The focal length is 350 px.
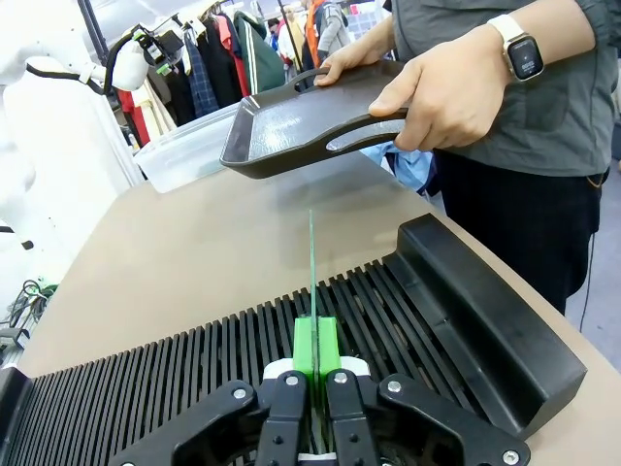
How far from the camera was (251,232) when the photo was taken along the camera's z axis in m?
0.435

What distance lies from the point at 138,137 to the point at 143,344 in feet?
6.362

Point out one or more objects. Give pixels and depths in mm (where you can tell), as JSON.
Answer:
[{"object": "black tray", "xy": [302, 120], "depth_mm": 464}, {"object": "board", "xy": [310, 267]}]

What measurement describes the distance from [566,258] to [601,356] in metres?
0.269

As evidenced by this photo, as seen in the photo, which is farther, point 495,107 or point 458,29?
point 458,29

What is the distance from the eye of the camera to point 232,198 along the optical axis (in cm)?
56.5

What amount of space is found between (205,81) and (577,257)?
181.9cm

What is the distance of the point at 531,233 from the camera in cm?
38.1

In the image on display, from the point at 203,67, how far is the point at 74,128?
78.9 centimetres

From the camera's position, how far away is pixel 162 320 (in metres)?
0.334

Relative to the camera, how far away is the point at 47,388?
25.5 cm

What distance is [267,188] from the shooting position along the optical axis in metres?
0.548

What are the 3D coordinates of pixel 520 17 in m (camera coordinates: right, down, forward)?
(0.179, -0.191, 0.218)

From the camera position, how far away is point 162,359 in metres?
0.255

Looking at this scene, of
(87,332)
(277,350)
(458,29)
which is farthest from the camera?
(87,332)

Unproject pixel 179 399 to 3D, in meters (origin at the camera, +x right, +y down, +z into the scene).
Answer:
(-0.094, 0.112, 0.220)

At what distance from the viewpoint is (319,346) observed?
13.9 cm

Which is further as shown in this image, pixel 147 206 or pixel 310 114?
pixel 147 206
